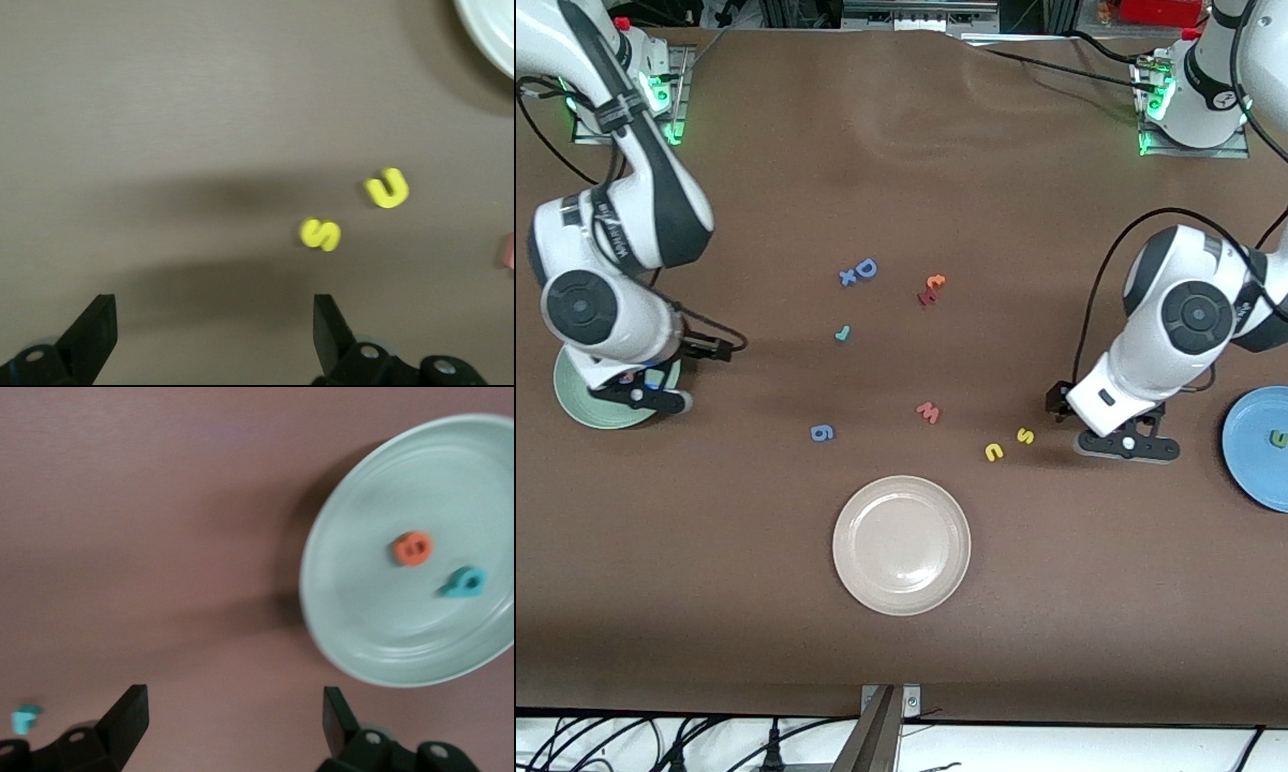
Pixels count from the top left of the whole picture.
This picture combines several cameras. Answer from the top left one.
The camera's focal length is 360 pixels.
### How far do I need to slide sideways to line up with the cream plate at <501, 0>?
Right by 182 mm

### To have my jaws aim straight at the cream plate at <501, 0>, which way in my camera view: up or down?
Up

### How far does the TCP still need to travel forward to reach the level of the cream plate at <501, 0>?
81 mm

